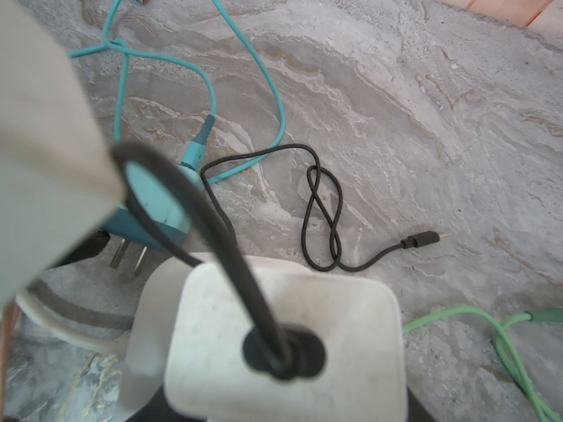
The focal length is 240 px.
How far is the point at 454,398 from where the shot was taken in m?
0.15

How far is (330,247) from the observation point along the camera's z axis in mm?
161

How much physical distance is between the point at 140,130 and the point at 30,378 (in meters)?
0.15

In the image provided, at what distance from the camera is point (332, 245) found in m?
0.16

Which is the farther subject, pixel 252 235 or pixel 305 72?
pixel 305 72

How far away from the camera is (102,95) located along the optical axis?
0.17 meters

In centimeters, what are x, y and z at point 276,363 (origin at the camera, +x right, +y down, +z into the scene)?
(-0.1, 3.5, 5.9)

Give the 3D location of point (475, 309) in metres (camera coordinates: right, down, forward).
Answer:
(0.120, 0.057, 0.151)

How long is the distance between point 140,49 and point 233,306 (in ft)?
0.71

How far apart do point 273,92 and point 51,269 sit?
0.18 metres

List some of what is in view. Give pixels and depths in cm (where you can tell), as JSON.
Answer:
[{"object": "black cable", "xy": [321, 219]}, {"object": "plug", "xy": [281, 347], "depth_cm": 5.8}]

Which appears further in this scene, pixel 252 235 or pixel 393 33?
pixel 393 33

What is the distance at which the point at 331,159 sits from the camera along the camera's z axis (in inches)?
7.01

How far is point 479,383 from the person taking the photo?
14.9 cm

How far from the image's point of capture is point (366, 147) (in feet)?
0.60

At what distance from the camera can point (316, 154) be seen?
17.8 centimetres

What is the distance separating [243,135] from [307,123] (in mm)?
50
